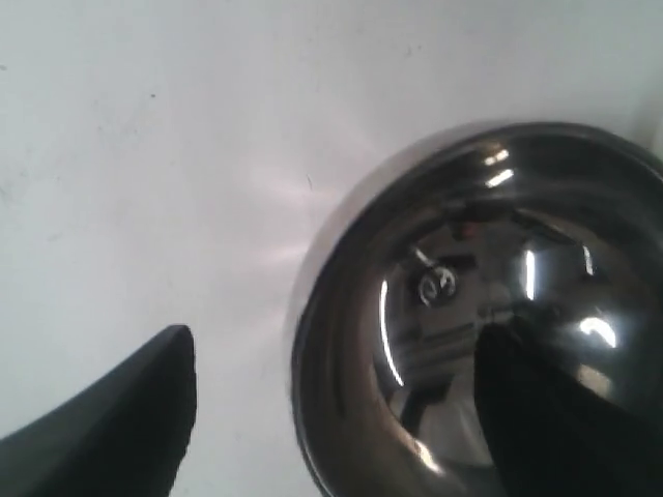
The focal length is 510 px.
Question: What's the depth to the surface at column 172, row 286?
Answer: approximately 0.169 meters

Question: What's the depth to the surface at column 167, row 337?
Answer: approximately 0.108 meters

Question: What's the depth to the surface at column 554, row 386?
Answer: approximately 0.088 meters

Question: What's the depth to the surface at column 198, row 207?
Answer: approximately 0.166 meters

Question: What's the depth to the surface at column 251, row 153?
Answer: approximately 0.166 meters

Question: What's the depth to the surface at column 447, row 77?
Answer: approximately 0.175 meters

